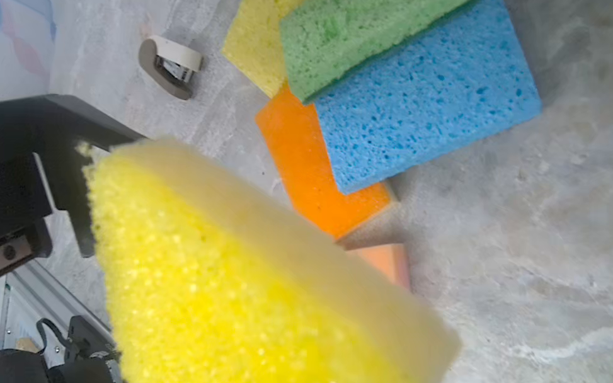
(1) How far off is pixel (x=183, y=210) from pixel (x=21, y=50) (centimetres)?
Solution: The vector from pixel (x=21, y=50) to pixel (x=183, y=210) has a length of 66.3 centimetres.
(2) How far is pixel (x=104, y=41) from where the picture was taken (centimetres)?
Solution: From where the picture was taken, pixel (x=104, y=41) is about 51.3 centimetres away.
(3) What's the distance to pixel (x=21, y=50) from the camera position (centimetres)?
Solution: The distance between the lens and pixel (x=21, y=50) is 60.0 centimetres.
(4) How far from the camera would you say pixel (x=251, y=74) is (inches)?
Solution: In this image, the depth of pixel (x=251, y=74) is roughly 14.2 inches.
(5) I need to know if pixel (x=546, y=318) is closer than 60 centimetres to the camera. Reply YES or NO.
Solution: YES
